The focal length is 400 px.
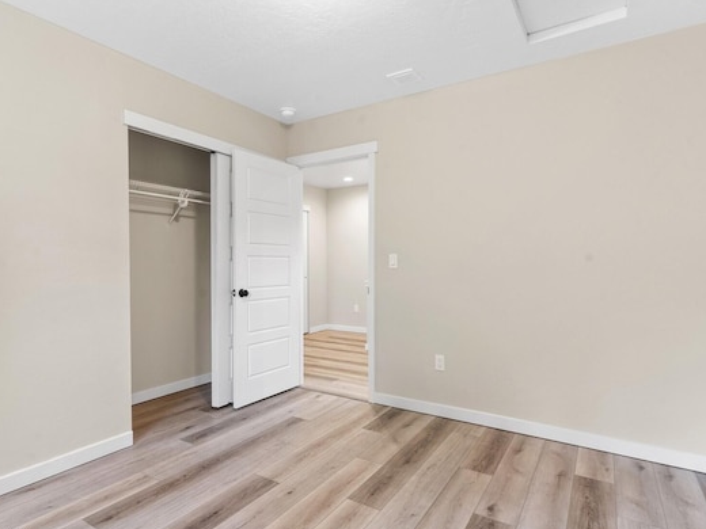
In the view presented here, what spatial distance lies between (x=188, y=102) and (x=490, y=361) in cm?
291

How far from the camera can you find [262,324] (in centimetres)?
344

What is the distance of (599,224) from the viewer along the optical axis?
8.70 ft

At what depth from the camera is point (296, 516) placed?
1.86 m

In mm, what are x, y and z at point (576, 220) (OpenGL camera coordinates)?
(1433, 282, -2715)

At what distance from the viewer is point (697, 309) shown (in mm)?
2408

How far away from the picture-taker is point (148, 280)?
3484 millimetres

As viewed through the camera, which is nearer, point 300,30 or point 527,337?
point 300,30

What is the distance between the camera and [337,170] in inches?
224

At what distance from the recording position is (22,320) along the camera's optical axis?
2025mm

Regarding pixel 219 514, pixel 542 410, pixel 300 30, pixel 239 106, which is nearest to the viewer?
pixel 219 514

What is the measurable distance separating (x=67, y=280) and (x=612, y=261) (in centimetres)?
326

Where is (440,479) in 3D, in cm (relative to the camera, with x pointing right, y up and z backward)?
(47, -118, -222)

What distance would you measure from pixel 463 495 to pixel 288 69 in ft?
9.19

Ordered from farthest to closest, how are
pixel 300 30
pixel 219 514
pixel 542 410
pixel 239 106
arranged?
pixel 239 106 → pixel 542 410 → pixel 300 30 → pixel 219 514

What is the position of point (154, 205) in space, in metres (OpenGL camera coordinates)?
(-1.78, 0.53, -3.52)

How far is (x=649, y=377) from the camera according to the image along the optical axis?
252cm

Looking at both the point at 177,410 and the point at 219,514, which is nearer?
the point at 219,514

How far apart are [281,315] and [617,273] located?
8.34ft

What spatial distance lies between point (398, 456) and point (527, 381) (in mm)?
1063

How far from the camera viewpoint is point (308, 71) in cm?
282

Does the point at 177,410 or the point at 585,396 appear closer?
the point at 585,396

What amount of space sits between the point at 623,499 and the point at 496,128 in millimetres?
2342
